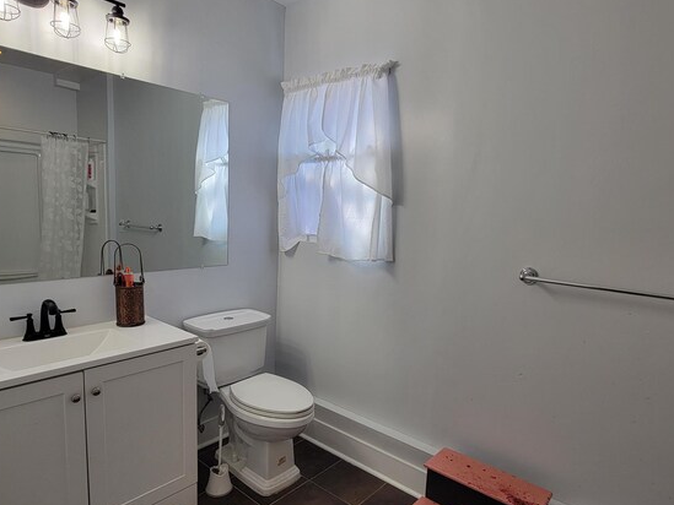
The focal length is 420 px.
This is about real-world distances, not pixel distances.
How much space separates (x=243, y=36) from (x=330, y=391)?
2029 mm

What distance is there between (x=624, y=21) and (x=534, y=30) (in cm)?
29

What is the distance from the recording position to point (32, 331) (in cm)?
158

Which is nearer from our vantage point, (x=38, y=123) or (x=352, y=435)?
(x=38, y=123)

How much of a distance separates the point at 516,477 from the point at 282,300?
1.55 meters

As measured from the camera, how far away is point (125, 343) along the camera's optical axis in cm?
165

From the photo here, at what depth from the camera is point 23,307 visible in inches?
63.9

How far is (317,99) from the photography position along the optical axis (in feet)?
7.39

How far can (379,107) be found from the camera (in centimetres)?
199

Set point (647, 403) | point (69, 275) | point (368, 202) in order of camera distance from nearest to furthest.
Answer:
point (647, 403) < point (69, 275) < point (368, 202)

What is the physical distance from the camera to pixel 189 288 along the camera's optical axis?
2185mm

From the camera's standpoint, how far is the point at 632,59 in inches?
56.0

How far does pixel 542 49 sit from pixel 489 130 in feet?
1.07

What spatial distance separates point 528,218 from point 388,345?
0.90 meters

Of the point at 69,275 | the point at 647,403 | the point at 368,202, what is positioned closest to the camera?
the point at 647,403

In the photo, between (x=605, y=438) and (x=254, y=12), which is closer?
(x=605, y=438)

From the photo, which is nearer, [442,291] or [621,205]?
[621,205]

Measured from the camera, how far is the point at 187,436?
1.72m

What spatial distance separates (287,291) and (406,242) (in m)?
0.91

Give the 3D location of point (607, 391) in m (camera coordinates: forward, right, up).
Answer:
(1.50, 0.96, -0.50)

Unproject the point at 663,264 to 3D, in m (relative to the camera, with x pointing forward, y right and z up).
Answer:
(1.39, 1.07, -0.04)

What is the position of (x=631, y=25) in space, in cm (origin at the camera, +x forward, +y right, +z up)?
(142, 97, 75)

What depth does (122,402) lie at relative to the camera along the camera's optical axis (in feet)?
4.94
